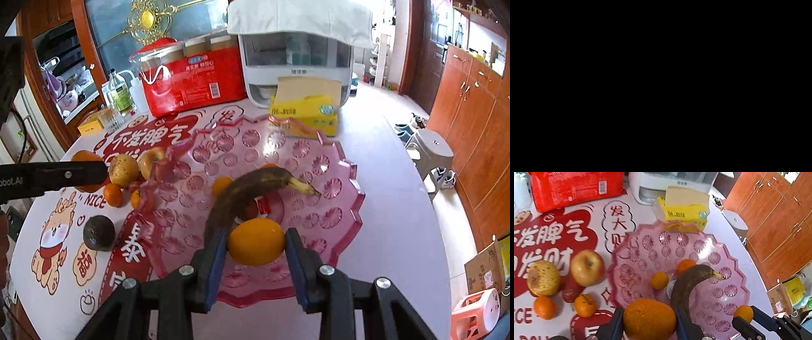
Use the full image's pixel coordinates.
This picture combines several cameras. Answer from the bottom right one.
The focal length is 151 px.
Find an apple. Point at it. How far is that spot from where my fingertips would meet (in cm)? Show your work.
Where the fingertips would meet: pixel (646, 313), depth ≈ 13.1 cm
Apple: pixel (587, 268), depth ≈ 24.3 cm
Ahead = object depth - fingertip depth = 24.3 - 13.1 = 11.2 cm
Right of the fingertips ≈ -10.1 cm
Down from the fingertips ≈ -4.4 cm
Straight-line distance = √(ahead² + right² + down²) = √(11.2² + (-10.1)² + (-4.4)²) = 15.7 cm
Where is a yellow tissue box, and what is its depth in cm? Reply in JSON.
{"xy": [685, 210], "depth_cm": 37.0}
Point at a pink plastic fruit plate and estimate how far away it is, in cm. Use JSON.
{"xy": [697, 246], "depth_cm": 33.3}
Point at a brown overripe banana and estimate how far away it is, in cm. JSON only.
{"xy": [687, 284], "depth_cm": 25.4}
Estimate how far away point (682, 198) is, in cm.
36.9
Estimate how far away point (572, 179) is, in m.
0.32
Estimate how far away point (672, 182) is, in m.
0.36
